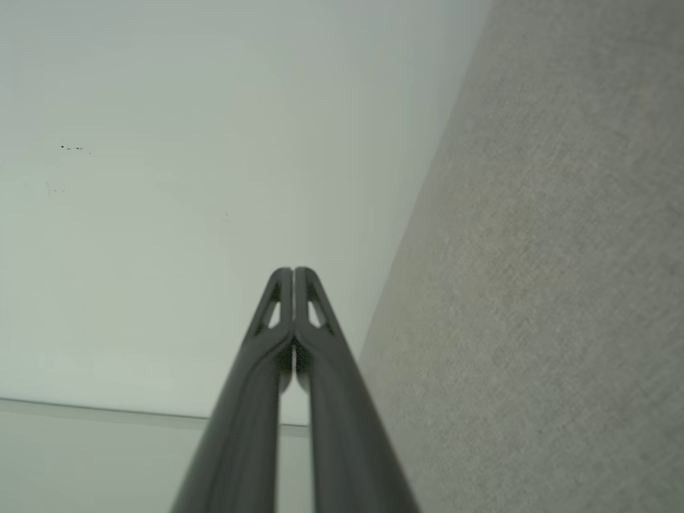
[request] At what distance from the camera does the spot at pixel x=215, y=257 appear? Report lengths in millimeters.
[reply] around 688 millimeters
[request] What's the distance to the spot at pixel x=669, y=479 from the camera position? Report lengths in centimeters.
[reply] around 14.6 centimeters
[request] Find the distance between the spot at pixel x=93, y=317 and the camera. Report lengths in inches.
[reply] around 29.3 inches
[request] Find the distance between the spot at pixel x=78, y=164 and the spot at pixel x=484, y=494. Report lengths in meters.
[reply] around 0.681 meters
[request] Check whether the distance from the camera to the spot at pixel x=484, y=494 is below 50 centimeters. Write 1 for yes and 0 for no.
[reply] 1
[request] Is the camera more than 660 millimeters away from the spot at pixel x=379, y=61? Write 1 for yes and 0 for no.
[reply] 0
